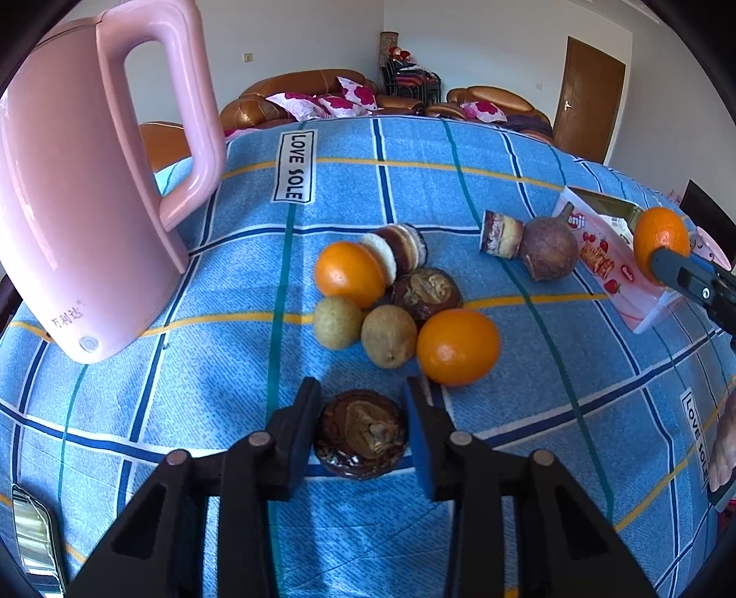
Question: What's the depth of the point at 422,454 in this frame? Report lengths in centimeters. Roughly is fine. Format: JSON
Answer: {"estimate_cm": 8}

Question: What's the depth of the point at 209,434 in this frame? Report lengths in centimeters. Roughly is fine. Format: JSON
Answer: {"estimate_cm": 11}

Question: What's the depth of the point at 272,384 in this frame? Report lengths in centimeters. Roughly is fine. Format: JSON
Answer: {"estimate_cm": 13}

